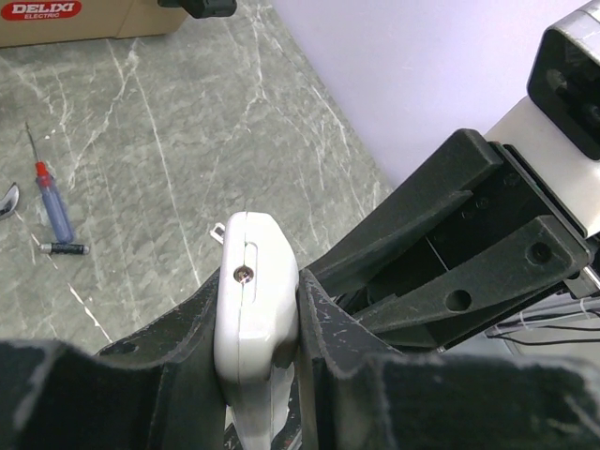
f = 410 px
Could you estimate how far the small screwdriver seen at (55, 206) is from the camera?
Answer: 0.38 metres
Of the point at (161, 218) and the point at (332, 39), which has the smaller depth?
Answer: the point at (161, 218)
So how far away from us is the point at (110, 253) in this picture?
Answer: 0.41 metres
